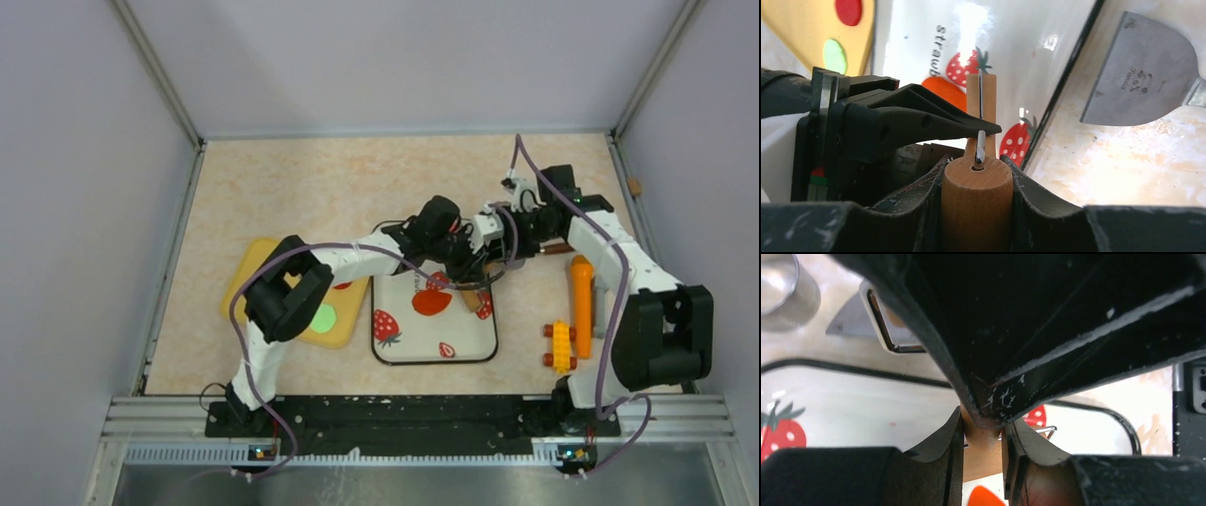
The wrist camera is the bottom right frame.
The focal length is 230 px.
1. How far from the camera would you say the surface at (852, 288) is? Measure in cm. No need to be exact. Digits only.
21
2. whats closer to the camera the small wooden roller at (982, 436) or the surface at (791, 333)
small wooden roller at (982, 436)
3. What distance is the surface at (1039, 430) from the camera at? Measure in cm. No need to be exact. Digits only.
22
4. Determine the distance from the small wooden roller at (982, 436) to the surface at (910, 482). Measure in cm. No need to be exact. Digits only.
8
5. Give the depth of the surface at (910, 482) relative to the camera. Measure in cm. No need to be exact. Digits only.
4
